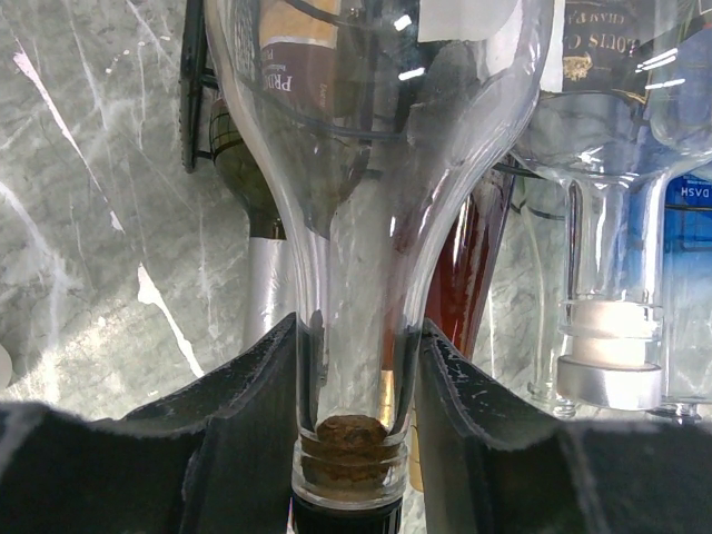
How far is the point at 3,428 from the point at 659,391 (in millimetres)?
172

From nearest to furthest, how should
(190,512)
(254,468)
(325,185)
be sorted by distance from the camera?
1. (190,512)
2. (254,468)
3. (325,185)

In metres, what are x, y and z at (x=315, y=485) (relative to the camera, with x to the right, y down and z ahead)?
(-0.010, 0.053, 0.116)

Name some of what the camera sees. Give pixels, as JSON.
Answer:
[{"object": "clear wine bottle", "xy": [363, 155]}]

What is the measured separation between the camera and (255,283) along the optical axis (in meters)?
0.22

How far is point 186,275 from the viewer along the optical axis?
26.0 centimetres

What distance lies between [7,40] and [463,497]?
0.28 metres

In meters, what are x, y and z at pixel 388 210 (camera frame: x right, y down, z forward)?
(0.008, -0.014, 0.120)

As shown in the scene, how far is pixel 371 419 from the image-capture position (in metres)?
0.12

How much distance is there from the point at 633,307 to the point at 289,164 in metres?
0.12

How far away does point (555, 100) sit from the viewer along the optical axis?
0.15m

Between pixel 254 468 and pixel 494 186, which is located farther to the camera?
pixel 494 186

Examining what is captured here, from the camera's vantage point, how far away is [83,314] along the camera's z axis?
24.4 centimetres

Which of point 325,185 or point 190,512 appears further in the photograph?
point 325,185

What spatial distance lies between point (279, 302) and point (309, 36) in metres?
0.13

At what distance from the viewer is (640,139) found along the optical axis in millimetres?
147

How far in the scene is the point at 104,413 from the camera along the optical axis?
24.7 cm

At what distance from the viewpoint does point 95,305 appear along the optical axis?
245 millimetres
